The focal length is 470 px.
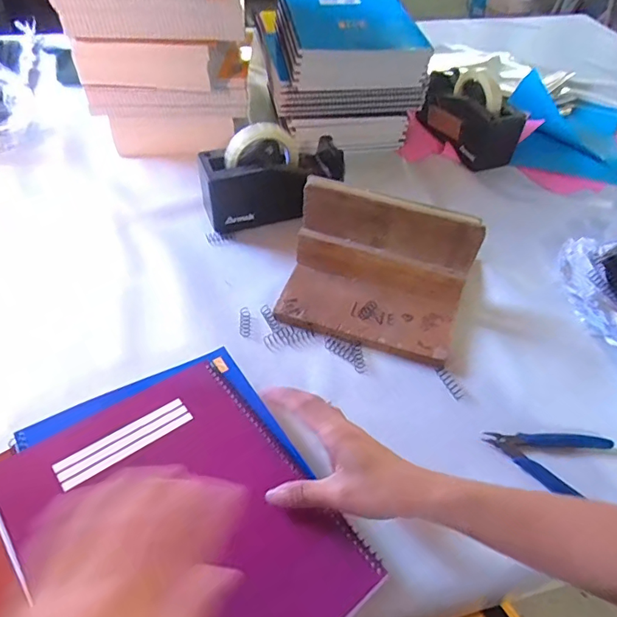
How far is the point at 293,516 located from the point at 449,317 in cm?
29.8

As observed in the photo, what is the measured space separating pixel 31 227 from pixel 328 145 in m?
0.414

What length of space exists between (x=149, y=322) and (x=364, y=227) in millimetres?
274

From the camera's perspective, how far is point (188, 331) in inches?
21.48

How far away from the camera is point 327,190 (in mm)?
524

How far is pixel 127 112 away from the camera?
0.712 metres

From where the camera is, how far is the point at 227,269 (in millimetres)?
607

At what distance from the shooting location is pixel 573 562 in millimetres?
319

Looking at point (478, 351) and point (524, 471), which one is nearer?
point (524, 471)

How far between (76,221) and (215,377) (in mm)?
352

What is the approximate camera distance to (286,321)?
1.786 feet

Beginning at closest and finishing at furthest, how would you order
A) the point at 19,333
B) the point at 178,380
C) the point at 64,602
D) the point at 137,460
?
1. the point at 64,602
2. the point at 137,460
3. the point at 178,380
4. the point at 19,333

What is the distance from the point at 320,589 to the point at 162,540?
137 mm

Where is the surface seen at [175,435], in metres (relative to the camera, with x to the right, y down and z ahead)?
(-0.114, 0.109, 0.401)

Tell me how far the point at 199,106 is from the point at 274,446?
0.541m

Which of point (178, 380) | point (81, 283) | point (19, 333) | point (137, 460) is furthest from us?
point (81, 283)

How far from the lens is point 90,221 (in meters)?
0.645

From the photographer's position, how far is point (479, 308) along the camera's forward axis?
1.881 ft

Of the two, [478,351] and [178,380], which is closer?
[178,380]

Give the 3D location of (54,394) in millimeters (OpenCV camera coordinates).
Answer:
(-262, 89, 485)

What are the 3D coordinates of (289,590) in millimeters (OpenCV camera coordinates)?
(-13, 188, 314)

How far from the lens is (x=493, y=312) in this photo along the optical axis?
57.4 centimetres

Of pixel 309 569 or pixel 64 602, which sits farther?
pixel 309 569
